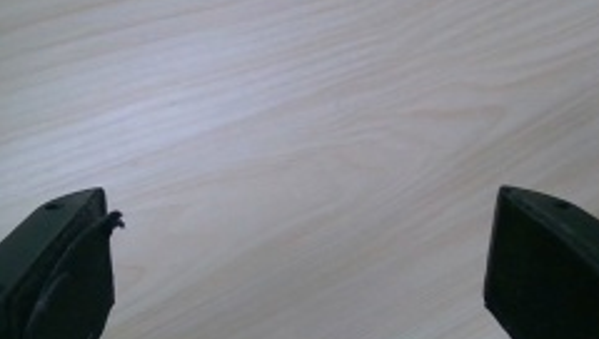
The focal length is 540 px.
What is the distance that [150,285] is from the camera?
25.7 cm

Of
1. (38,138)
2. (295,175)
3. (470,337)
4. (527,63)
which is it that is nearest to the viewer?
(38,138)

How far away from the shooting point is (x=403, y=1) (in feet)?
1.097

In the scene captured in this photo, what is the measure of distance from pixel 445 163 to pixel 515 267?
241 mm

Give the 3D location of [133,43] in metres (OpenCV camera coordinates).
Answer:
(-0.084, -0.064, 0.270)

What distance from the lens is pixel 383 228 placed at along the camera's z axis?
0.309 m

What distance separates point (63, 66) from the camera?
25.5cm

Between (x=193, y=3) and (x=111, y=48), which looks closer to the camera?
(x=111, y=48)

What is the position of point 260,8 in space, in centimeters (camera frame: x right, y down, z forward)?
(-2.2, -8.8, 29.9)

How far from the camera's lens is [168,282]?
0.260 m

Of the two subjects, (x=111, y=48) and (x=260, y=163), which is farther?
(x=260, y=163)

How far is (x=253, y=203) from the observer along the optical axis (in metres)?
0.283

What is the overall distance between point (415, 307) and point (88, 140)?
0.650ft

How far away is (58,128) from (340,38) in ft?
0.532

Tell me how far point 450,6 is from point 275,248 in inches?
7.37

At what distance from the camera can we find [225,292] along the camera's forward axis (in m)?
0.271

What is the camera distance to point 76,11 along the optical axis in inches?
10.29

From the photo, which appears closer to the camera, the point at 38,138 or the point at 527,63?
the point at 38,138

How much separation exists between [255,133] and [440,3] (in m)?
0.147

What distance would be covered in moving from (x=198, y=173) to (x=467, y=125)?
0.553ft

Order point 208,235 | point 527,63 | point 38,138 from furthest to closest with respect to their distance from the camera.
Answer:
point 527,63 > point 208,235 > point 38,138

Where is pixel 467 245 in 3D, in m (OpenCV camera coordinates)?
(0.098, 0.045, 0.328)

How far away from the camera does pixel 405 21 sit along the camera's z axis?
33.3cm
